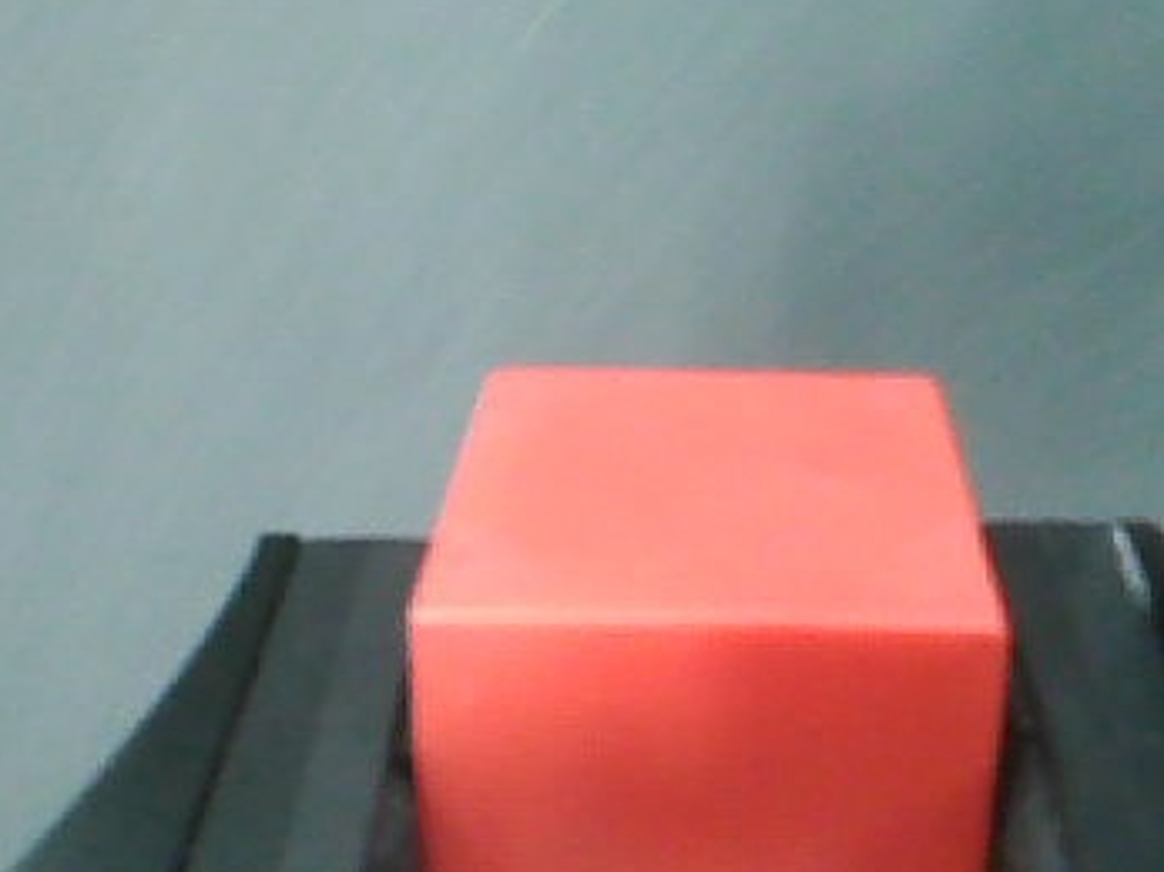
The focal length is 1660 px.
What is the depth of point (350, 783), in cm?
8.8
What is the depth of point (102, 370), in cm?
25.5
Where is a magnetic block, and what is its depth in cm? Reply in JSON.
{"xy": [712, 632], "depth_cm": 9.3}
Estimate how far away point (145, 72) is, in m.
0.265
